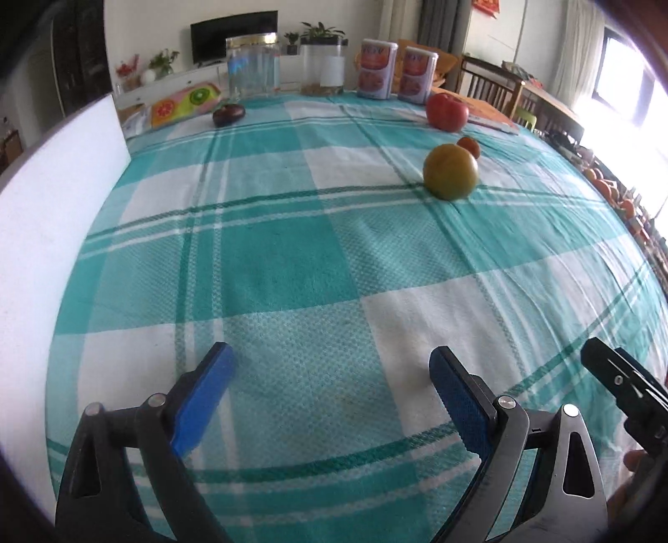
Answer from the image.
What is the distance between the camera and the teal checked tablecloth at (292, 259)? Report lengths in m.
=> about 0.150m
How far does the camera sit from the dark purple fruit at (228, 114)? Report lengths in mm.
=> about 269mm
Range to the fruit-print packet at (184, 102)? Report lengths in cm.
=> about 28.8cm
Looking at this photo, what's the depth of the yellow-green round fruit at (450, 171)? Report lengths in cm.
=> about 17.7cm
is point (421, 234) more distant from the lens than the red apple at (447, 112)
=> no
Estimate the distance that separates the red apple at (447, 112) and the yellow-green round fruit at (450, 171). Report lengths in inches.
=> about 8.0in
